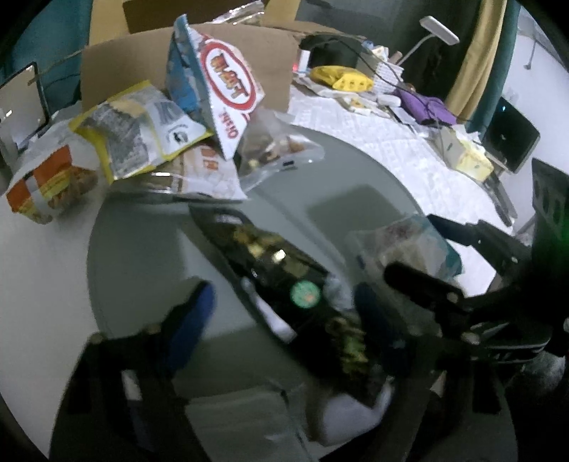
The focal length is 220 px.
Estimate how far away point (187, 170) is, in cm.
13.0
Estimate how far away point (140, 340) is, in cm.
6.2
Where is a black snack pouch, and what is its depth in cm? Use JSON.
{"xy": [330, 344], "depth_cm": 9.1}
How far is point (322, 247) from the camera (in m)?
0.156
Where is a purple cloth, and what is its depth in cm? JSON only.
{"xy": [423, 108], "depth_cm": 38.7}
